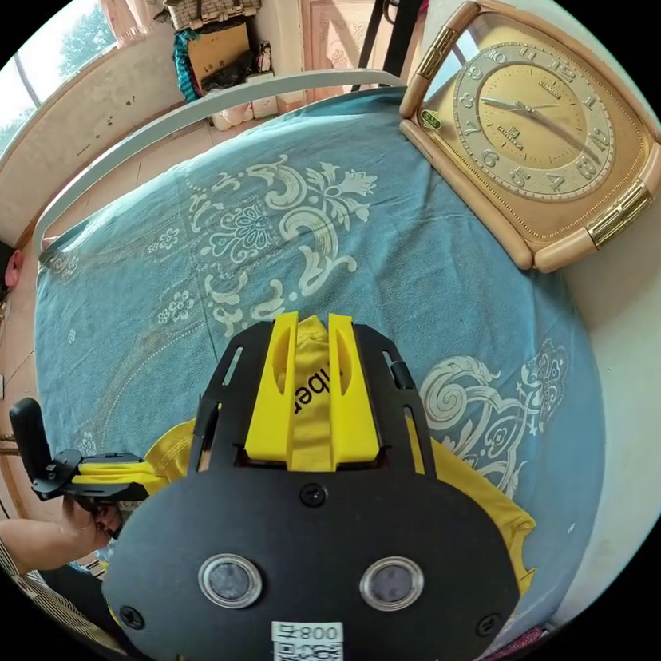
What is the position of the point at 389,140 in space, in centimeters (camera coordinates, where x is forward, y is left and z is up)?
(33.9, -12.6, 37.1)

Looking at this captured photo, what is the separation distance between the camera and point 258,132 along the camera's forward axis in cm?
33.8

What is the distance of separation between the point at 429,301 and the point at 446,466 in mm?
207

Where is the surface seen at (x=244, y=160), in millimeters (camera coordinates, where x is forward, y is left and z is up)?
(321, 154, 313)

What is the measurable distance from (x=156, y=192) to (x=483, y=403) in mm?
659

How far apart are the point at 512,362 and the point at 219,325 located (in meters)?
0.40

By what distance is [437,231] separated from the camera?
296 millimetres

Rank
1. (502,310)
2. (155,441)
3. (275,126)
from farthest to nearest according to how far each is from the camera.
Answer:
(275,126) > (502,310) > (155,441)

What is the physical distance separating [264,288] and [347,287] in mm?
105

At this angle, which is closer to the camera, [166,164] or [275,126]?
[275,126]

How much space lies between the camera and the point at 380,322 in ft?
0.87

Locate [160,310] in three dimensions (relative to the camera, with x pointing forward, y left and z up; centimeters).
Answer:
(25.9, 23.9, 2.6)

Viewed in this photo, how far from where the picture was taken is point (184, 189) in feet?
1.00

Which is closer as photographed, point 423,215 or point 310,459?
point 310,459

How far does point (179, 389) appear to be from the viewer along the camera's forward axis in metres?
0.24

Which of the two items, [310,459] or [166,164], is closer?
[310,459]

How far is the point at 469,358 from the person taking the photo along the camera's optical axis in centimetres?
25.9

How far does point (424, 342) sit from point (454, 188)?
28.8cm

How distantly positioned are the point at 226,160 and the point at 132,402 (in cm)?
44.6

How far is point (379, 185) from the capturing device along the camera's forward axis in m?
0.31

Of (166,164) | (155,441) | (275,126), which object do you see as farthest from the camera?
(166,164)

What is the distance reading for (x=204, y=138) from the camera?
1.27 m

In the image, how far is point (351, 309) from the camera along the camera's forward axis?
26.7 cm
